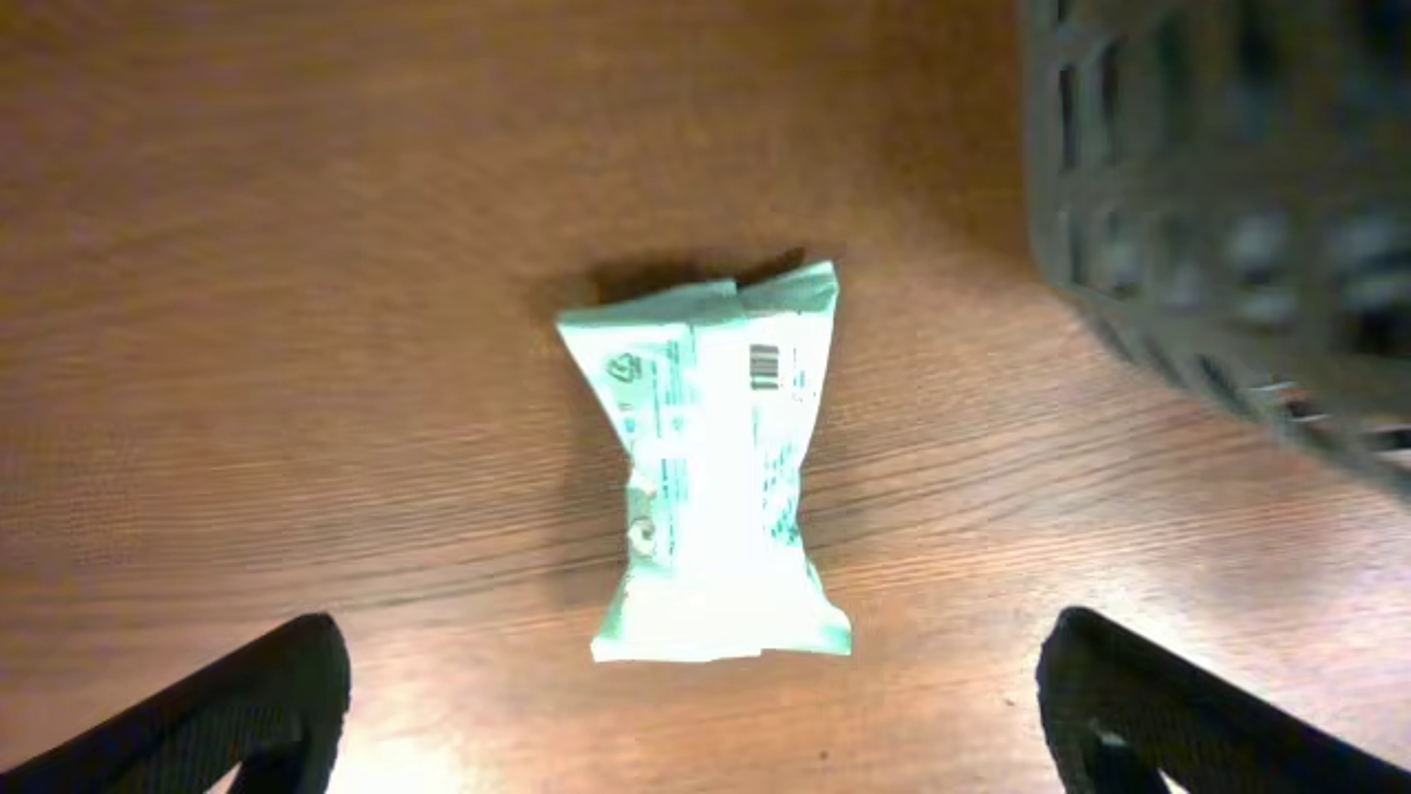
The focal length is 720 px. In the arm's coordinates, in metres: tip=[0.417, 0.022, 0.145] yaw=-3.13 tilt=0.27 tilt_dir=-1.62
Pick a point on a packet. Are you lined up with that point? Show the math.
Packet: pixel (702, 356)
Spot straight below the gripper: (697, 438)
Offset right in the picture ≈ 0.001 m
Offset up in the picture ≈ 0.024 m
Picture right, in the arm's axes = (cos(yaw), sin(yaw)) = (cos(-3.13), sin(-3.13)) = (-1.000, -0.012)
Picture up, in the arm's axes = (-sin(yaw), cos(yaw)) = (0.012, -1.000)
Move = offset right × picture right + offset up × picture up = 0.001 × (-1.000, -0.012) + 0.024 × (0.012, -1.000) = (-0.001, -0.024) m
New position = tip + move = (0.417, 0.022) + (-0.001, -0.024) = (0.416, -0.002) m
Length of the move = √((-0.001)² + (-0.024)²) = 0.024 m
Lined up (within 0.02 m)? 0.024 ≥ 0.02, so no
